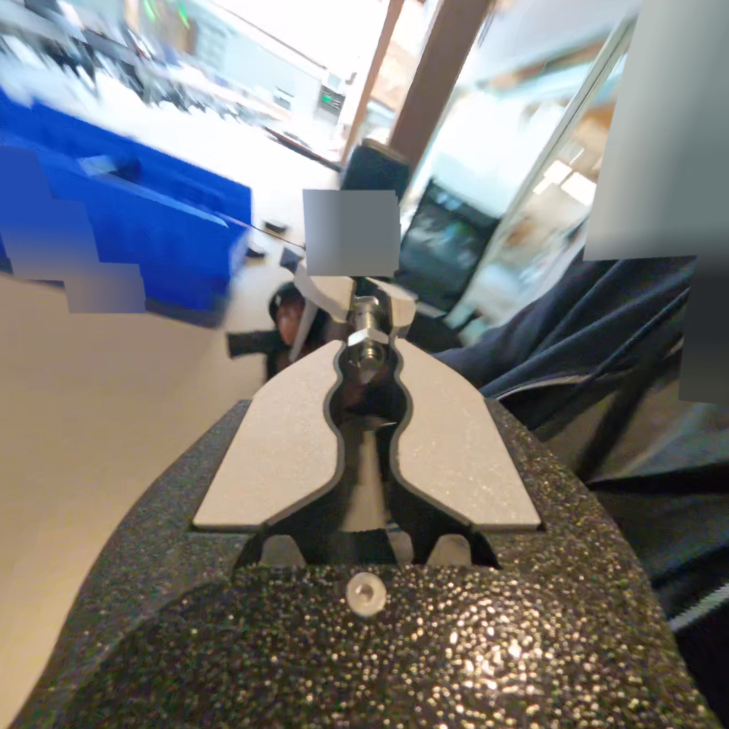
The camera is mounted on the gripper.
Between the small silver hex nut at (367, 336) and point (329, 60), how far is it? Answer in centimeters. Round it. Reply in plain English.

Measured point to point, point (329, 60) and the small silver hex nut at (367, 336) are 621 cm apart.

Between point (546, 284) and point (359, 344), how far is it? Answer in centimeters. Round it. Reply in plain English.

Measured point to point, point (359, 344) and point (546, 284) are 249 cm apart.

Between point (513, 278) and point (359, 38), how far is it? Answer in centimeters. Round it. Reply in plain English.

Measured point to point, point (359, 38) and point (513, 278) are 419 cm apart.

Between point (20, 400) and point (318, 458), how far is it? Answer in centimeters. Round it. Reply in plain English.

Measured point to point, point (318, 458) and point (20, 400) are 24 cm apart.

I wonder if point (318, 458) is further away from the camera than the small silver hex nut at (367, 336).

no

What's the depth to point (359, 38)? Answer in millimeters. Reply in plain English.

Point (359, 38) appears at a camera distance of 4620 mm.

